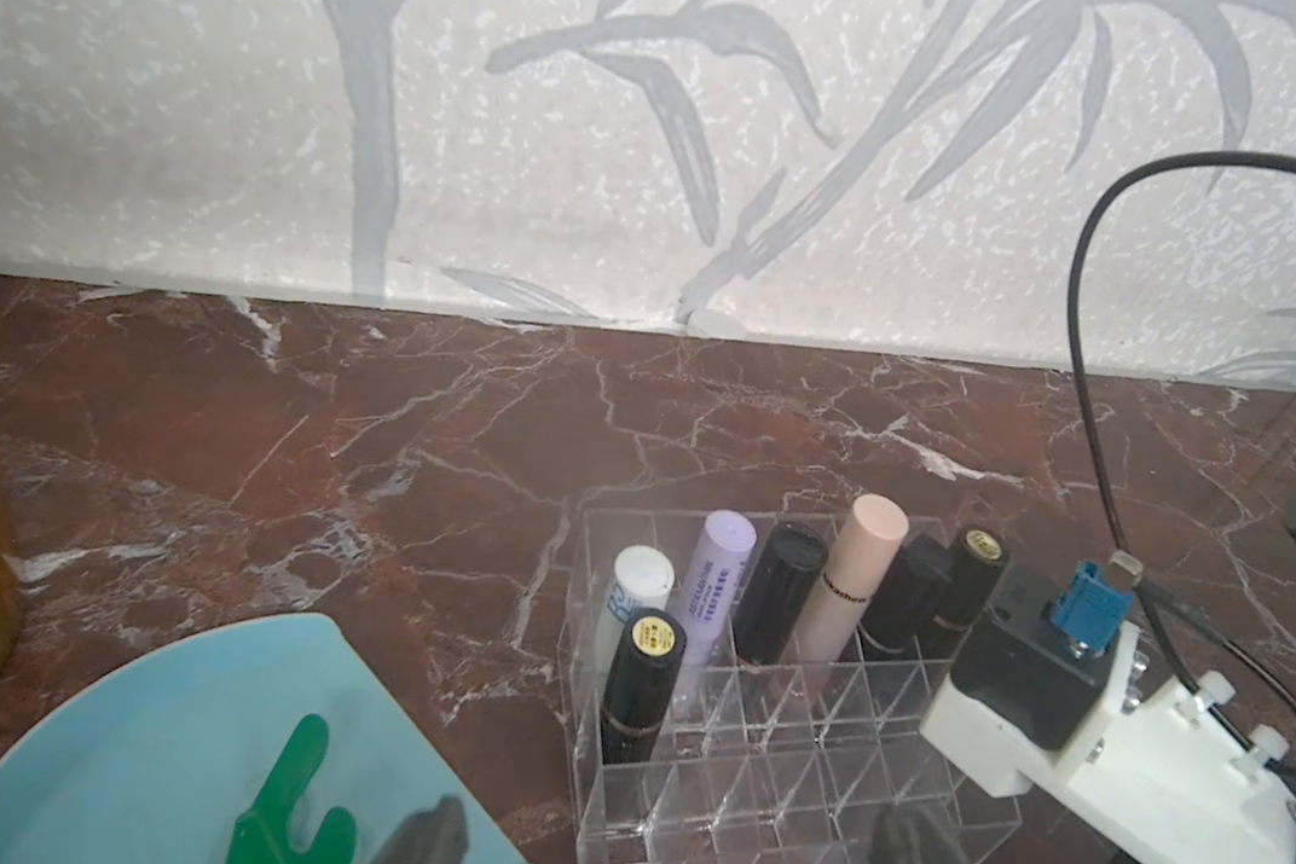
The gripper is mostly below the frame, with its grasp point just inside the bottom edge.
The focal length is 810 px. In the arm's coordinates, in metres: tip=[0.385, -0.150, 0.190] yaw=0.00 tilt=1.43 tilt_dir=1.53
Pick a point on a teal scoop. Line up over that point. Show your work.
Teal scoop: at (109, 862)
Where the gripper would land: below the picture
Offset right in the picture ≈ -0.119 m
Offset up in the picture ≈ 0.068 m
Picture right, in the arm's axes = (cos(yaw), sin(yaw)) = (cos(0.00), sin(0.00)) = (1.000, 0.000)
Picture up, in the arm's axes = (-sin(yaw), cos(yaw)) = (0.000, 1.000)
Move = offset right * picture right + offset up * picture up = -0.119 * (1.000, 0.000) + 0.068 * (0.000, 1.000) = (-0.119, 0.068) m
Goal = tip + move = (0.385, -0.150) + (-0.119, 0.068) = (0.266, -0.082) m
Distance to move = sqrt((-0.119)^2 + 0.068^2) = 0.137 m
Already lined up (within 0.02 m)? 0.137 >= 0.02, so no
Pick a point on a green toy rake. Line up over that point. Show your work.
Green toy rake: at (261, 862)
Where the gripper would land: below the picture
Offset right in the picture ≈ -0.077 m
Offset up in the picture ≈ 0.068 m
Picture right, in the arm's axes = (cos(yaw), sin(yaw)) = (cos(0.00), sin(0.00)) = (1.000, 0.000)
Picture up, in the arm's axes = (-sin(yaw), cos(yaw)) = (0.000, 1.000)
Move = offset right * picture right + offset up * picture up = -0.077 * (1.000, 0.000) + 0.068 * (0.000, 1.000) = (-0.077, 0.068) m
Goal = tip + move = (0.385, -0.150) + (-0.077, 0.068) = (0.308, -0.082) m
Distance to move = sqrt((-0.077)^2 + 0.068^2) = 0.103 m
Already lined up (within 0.02 m)? 0.103 >= 0.02, so no
